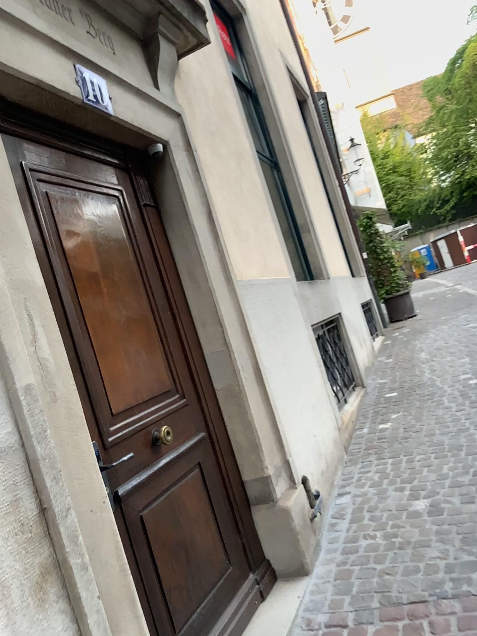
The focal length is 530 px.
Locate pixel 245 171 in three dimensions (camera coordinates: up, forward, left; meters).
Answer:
(1.08, 3.97, -0.05)

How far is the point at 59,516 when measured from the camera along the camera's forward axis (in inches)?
52.0

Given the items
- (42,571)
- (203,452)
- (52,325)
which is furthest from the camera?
(203,452)

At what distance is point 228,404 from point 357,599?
105cm

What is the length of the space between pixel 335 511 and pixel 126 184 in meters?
2.22

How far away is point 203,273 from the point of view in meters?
2.76

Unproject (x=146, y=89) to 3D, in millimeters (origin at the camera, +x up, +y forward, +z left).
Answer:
(1149, 2693, 470)

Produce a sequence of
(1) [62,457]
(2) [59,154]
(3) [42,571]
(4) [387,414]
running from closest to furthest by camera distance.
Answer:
1. (3) [42,571]
2. (1) [62,457]
3. (2) [59,154]
4. (4) [387,414]

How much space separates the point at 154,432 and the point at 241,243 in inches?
61.0

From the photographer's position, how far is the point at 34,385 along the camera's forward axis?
4.56 feet

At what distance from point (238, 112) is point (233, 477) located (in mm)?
2962

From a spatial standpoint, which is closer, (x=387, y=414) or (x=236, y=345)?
(x=236, y=345)

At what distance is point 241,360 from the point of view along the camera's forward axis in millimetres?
2787

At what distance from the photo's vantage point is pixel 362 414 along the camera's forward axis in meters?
4.88

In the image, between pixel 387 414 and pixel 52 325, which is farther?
pixel 387 414

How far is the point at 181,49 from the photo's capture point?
2.99 m

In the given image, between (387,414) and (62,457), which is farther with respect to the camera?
(387,414)

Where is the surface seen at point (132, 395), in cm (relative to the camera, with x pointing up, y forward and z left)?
(-32, 215, 44)

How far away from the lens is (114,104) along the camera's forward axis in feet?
7.64

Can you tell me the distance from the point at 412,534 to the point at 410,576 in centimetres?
34

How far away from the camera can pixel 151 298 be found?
8.20ft

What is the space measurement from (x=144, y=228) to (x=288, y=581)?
187 cm

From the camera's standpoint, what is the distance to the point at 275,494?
8.99ft
